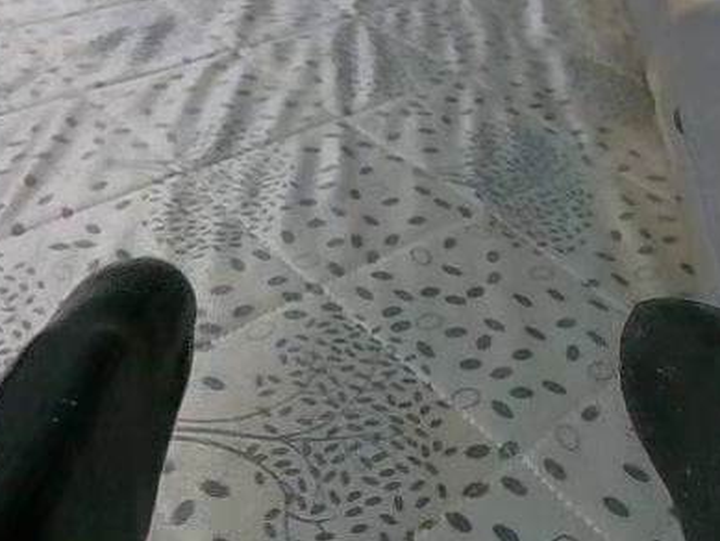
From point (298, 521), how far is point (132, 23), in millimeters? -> 363 mm.
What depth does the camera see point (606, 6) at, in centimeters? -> 55.4 cm.
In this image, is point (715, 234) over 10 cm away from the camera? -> Yes.
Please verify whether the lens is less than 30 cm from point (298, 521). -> Yes.
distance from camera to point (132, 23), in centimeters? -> 47.5 cm.
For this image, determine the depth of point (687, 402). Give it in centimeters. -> 8.5 cm.
